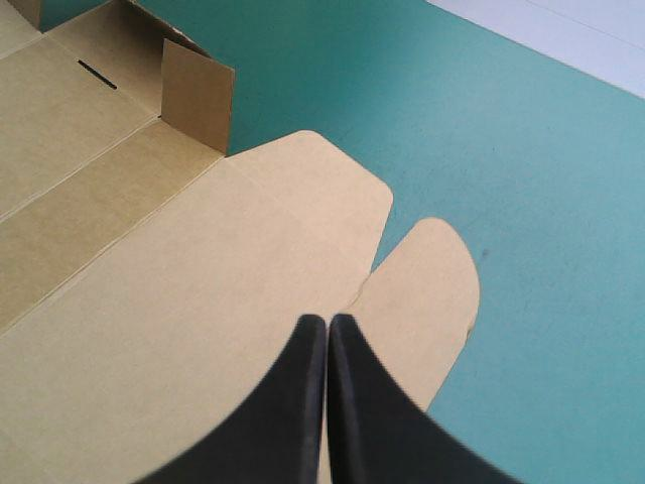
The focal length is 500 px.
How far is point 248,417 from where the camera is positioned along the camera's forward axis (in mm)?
76

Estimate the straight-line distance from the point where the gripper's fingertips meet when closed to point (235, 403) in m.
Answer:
0.284

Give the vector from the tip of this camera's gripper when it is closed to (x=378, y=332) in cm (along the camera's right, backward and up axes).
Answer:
(4.7, -30.3, -6.5)

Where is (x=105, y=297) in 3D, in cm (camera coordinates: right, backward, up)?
(-17.5, -40.7, -6.4)

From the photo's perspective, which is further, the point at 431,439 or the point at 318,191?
the point at 318,191

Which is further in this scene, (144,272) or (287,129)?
(287,129)

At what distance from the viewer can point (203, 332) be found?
40.3 centimetres

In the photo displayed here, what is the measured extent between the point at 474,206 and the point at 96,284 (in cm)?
36.5

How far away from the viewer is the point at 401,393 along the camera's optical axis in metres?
0.085

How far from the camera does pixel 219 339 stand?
40.1cm

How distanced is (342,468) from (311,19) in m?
0.644

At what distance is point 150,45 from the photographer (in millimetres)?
575

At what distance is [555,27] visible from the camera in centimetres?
71.4

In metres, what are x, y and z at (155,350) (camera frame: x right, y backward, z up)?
(-0.129, -0.390, -0.103)

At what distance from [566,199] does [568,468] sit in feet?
0.897

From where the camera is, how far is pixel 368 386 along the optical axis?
3.38 inches

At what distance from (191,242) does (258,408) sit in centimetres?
38.2

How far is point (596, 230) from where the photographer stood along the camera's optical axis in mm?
521

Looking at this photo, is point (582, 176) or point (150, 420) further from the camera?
point (582, 176)

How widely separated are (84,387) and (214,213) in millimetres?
177

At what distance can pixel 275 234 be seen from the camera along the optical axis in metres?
0.463

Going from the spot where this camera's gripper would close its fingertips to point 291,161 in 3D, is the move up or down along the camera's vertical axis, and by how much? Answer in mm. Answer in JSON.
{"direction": "up", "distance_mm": 91}

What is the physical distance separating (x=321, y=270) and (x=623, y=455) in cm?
28.1

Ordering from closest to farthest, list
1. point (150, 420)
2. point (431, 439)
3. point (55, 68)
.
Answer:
point (431, 439) → point (150, 420) → point (55, 68)

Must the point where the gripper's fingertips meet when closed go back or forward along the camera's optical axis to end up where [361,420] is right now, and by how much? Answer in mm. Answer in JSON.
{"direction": "back", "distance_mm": 47}

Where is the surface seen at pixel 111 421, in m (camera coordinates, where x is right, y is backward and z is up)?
(-0.149, -0.358, -0.145)

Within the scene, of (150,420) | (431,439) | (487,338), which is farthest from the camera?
(487,338)
